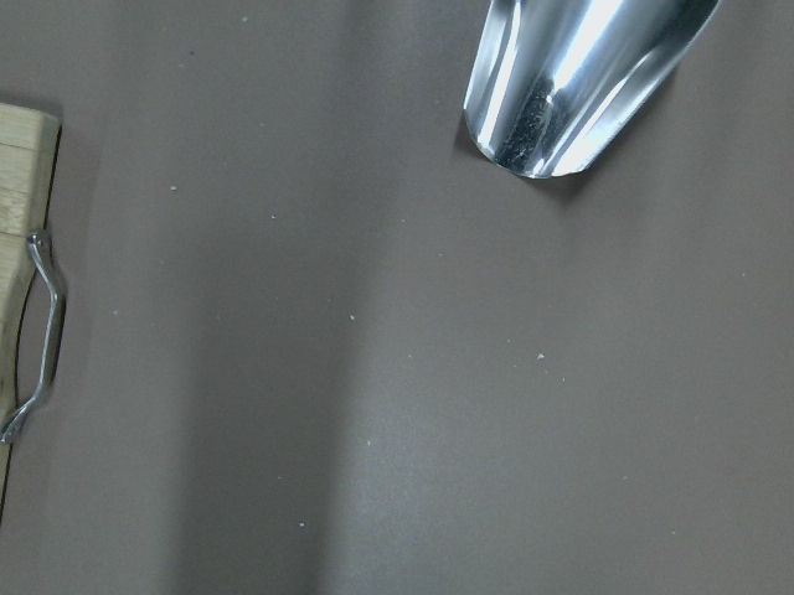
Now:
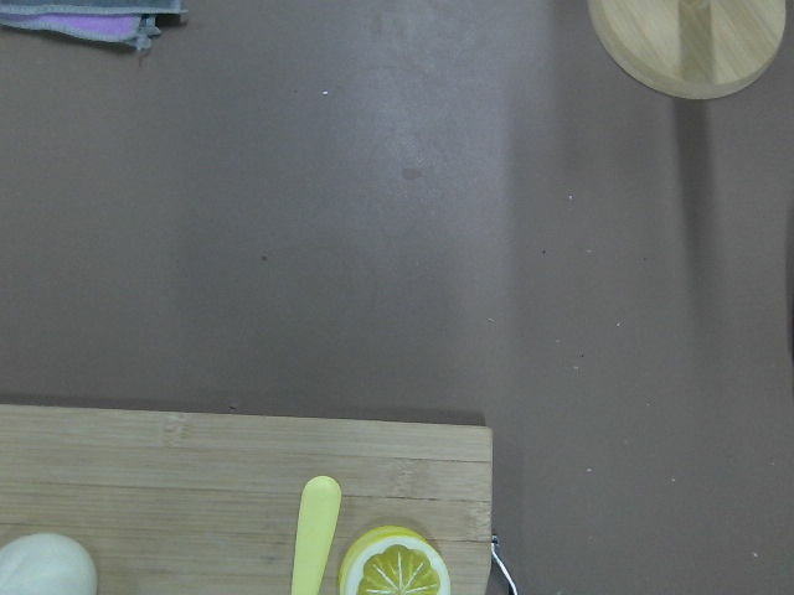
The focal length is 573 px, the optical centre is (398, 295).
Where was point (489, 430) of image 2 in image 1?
[41, 114]
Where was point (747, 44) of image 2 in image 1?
out of view
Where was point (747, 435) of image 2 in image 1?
[378, 181]
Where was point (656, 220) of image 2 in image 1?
out of view
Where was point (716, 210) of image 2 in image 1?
out of view
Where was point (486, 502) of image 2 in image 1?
[22, 193]
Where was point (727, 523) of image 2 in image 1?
[327, 276]
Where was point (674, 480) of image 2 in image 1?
[273, 216]
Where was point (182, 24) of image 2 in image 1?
out of view
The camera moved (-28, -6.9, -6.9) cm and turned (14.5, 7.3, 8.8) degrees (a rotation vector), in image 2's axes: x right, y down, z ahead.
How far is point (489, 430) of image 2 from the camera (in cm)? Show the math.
Match in image 1: (41, 114)
Lens distortion: small
Corrected for the turn = (41, 114) rotated by (-14.5, -7.3, -8.8) degrees = (-68, 319)
Disparity in x = -68 - 489 = -557 px
Pixels from centre = -68 - 398 = -466 px
Depth = (focal length * move right - pixels from centre * move ahead) / disparity = (573 * (-28) - (-466) * (-6.9)) / (-557) = (-16044 - 3215.4) / (-557) = -19259.4 / (-557) = 34.6 cm
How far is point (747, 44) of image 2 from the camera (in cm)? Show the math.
Match in image 1: out of view, so can't triangulate
Depth by eye: about 41.4 cm
